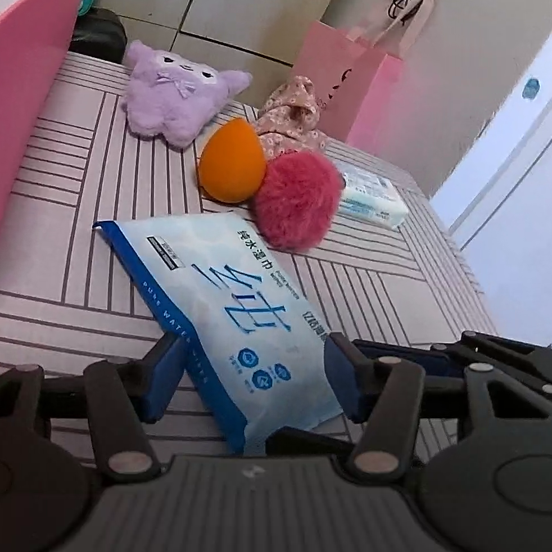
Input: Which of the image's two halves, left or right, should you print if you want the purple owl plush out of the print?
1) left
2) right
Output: 2)
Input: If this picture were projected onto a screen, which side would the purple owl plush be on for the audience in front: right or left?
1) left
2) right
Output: 1)
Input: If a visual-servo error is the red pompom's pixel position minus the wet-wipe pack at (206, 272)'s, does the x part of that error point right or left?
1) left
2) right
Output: 2)
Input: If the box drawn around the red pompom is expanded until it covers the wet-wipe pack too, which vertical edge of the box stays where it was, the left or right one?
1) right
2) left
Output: 1)
